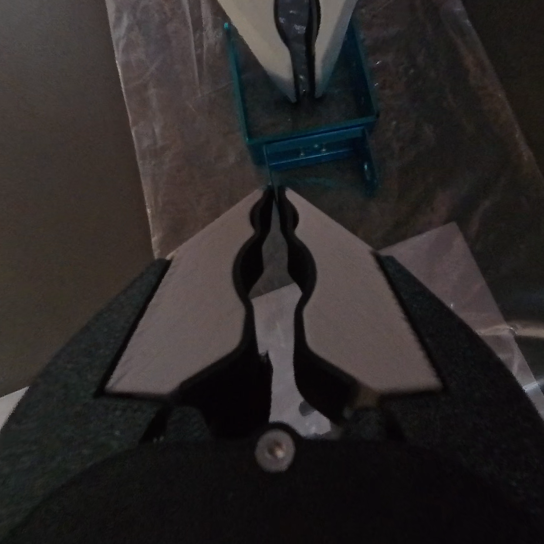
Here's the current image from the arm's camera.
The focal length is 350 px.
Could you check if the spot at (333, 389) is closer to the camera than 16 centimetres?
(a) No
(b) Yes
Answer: (b)
